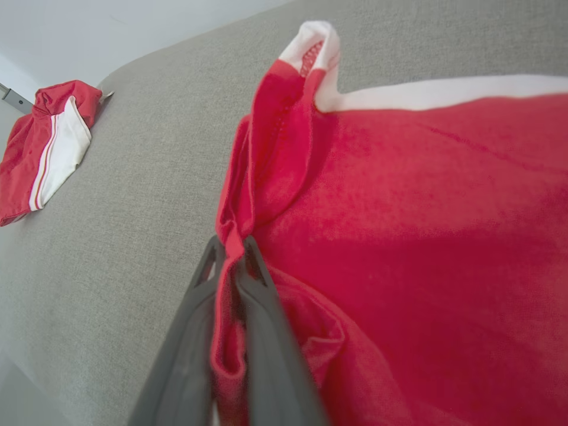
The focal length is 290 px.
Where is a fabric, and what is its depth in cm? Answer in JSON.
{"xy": [50, 136], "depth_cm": 44.2}
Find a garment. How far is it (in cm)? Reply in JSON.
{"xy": [421, 194], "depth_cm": 14.4}
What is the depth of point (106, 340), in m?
0.239
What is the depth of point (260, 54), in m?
0.272
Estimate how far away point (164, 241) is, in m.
0.234
